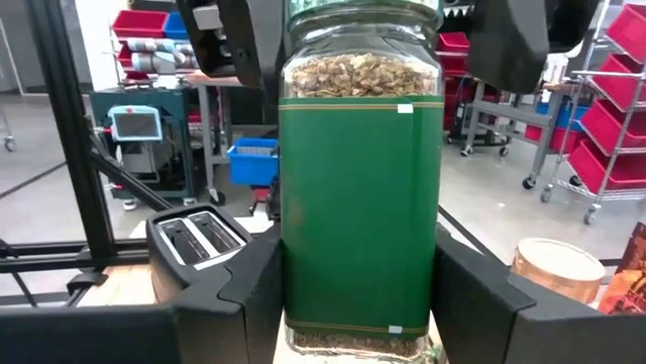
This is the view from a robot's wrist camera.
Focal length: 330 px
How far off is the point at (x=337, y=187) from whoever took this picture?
8 centimeters.
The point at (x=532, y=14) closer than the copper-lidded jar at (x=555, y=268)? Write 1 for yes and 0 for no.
1
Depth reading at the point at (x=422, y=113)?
8 centimeters.
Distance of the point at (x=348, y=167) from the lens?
8 centimeters.
